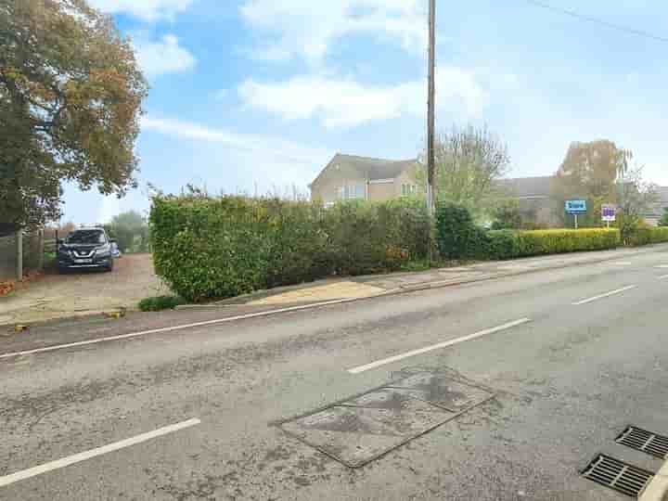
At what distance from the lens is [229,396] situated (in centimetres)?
454

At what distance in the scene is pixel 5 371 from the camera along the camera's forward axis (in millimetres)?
5531

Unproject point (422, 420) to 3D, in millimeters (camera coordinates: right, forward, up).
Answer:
(801, 3986, -1540)

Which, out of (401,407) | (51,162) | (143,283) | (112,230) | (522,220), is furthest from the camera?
(522,220)

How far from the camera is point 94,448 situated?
350 cm

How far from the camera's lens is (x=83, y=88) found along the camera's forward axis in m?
17.0

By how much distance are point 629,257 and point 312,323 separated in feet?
68.5

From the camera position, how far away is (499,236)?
20.5 m

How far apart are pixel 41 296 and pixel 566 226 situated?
1566 inches

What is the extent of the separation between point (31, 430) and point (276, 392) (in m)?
2.20

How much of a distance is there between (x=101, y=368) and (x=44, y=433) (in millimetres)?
1812

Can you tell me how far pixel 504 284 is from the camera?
42.1 feet

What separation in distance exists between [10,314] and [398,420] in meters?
9.77

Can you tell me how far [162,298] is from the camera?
1054 cm

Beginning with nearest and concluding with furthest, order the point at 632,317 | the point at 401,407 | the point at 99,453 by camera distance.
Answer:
1. the point at 99,453
2. the point at 401,407
3. the point at 632,317

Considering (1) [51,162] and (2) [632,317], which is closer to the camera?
(2) [632,317]

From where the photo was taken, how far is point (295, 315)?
8.67 m

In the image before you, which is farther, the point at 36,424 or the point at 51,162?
the point at 51,162

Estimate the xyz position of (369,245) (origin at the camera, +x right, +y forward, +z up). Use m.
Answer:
(1.17, 14.38, 0.17)

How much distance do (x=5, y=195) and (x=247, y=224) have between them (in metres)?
11.4

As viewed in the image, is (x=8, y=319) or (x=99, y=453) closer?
(x=99, y=453)

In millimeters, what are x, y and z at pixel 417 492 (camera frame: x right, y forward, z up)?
(553, 2936, -1610)

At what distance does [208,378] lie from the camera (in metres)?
5.08
